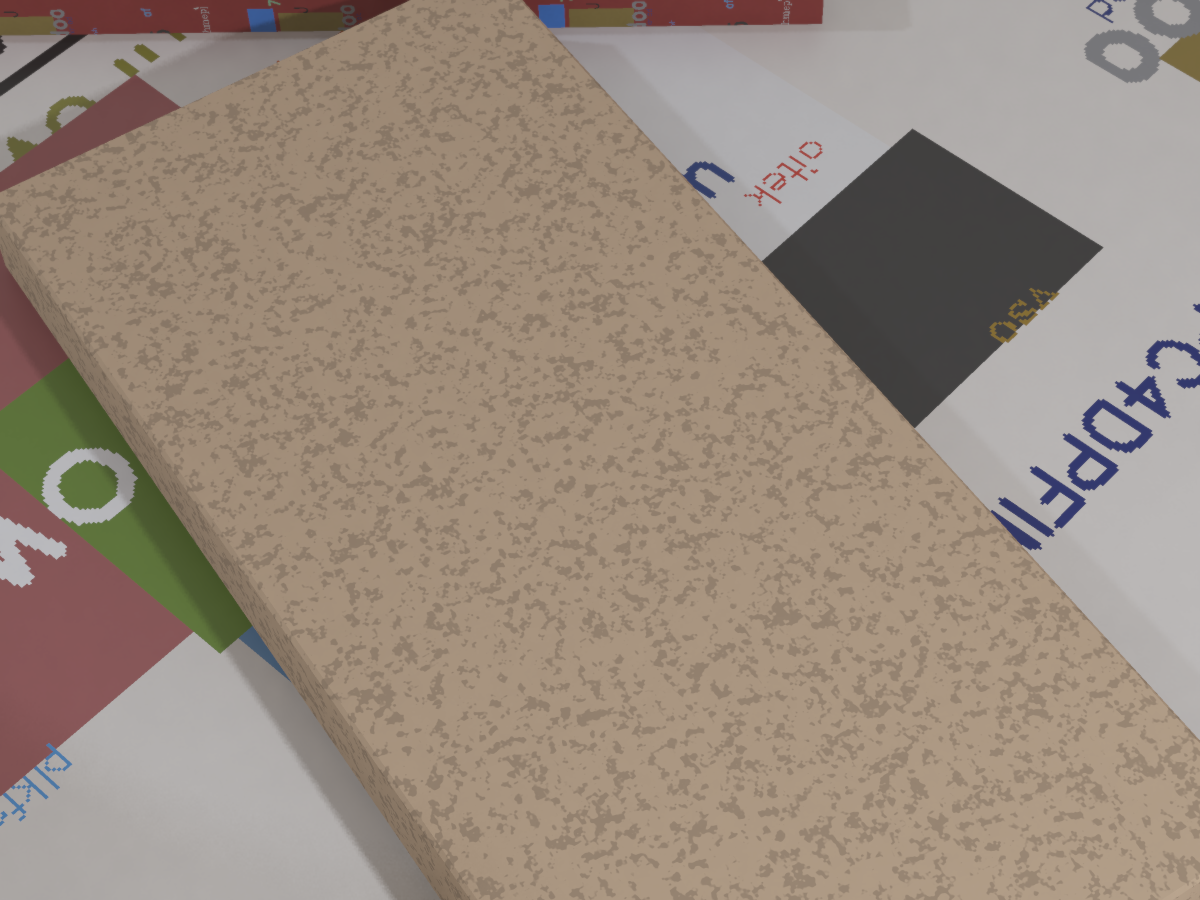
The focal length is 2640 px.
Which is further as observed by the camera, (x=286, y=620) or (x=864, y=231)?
(x=864, y=231)

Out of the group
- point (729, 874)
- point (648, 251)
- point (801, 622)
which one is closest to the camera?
point (729, 874)

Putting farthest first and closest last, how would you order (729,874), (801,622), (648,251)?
(648,251)
(801,622)
(729,874)

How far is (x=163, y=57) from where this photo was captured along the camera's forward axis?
0.580 m

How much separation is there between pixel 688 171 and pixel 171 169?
0.108 metres

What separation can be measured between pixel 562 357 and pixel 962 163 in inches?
4.31

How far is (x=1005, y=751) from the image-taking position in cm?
44.8

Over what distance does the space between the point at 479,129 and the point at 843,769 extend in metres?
0.162

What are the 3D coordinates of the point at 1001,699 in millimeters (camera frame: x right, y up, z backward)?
(69, -43, -454)

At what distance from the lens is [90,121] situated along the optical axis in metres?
0.569

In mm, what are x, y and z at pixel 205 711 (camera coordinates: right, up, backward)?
(-72, -48, -482)

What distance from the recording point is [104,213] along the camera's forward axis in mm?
524

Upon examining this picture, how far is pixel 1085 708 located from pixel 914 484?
0.054 metres

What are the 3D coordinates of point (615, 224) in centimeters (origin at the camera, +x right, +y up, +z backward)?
(0.3, 4.4, -51.9)

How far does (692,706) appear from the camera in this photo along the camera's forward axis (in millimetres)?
454

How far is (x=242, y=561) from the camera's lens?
18.67 inches

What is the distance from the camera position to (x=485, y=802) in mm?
444

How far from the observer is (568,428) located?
0.490m

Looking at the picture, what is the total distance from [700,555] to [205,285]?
0.376 feet

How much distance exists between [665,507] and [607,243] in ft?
0.210

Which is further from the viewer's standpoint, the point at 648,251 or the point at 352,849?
the point at 648,251

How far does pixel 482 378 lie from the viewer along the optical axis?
0.498 meters
